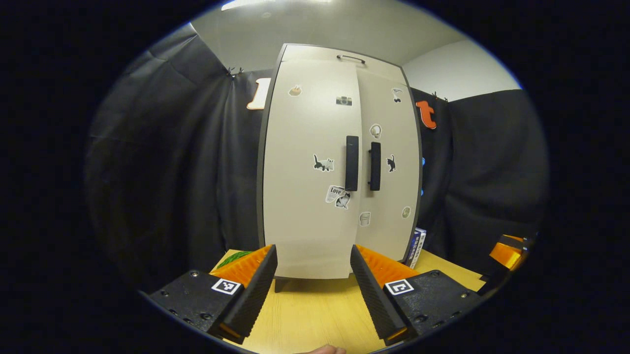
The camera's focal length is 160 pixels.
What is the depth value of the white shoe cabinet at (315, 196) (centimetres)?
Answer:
34.5 cm
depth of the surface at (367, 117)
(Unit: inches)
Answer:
15.8 in
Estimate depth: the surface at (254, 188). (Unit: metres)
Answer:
0.835 m
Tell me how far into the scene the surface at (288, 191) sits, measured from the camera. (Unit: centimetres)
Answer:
35.4 cm
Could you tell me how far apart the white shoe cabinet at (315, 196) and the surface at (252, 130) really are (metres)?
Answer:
0.707 m
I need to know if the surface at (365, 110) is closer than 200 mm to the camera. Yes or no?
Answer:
No
